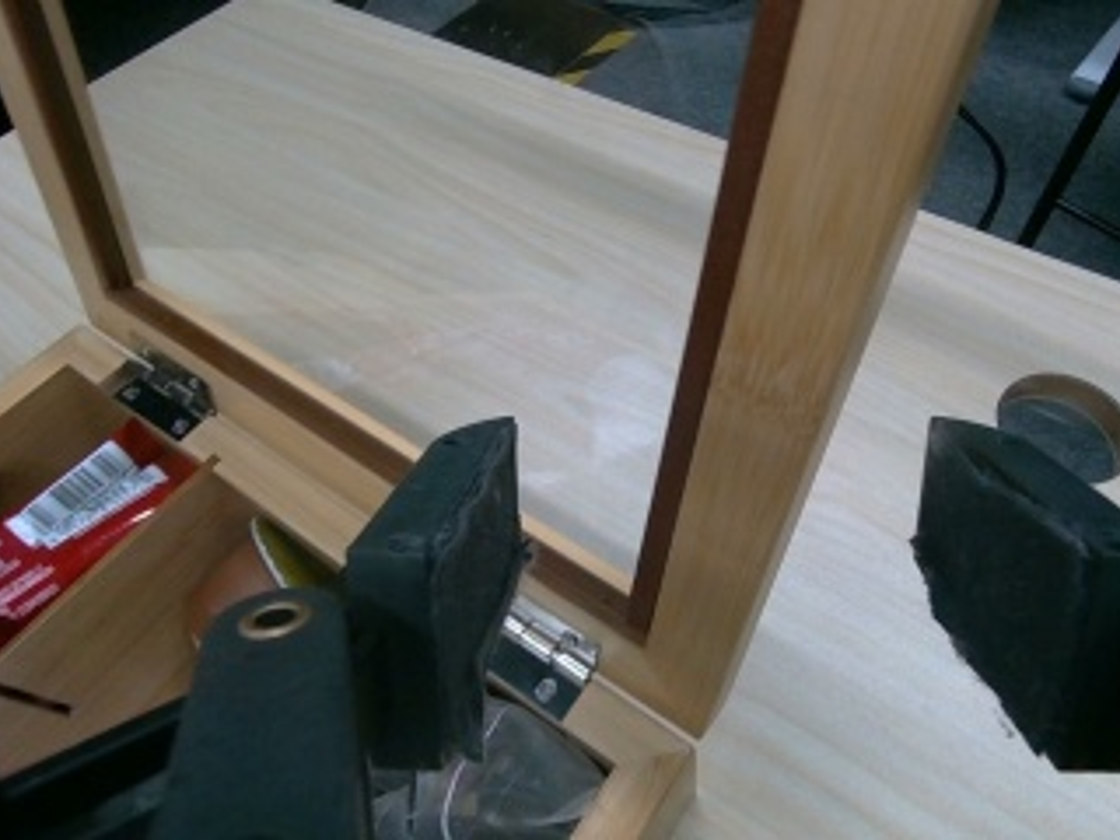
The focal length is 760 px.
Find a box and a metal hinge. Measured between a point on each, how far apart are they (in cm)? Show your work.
Box: pixel (302, 453), depth: about 20.0 cm
Metal hinge: pixel (544, 663), depth: about 17.5 cm
Offset in the image plane: about 8.2 cm
Depth offset = 20.0 - 17.5 = 2.5 cm
Total distance = sqrt(offset in the image plane^2 + depth offset^2) = sqrt(8.2^2 + 2.5^2) = 8.6 cm
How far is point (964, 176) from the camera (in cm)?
128.9
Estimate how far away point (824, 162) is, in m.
0.090
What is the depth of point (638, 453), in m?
0.289
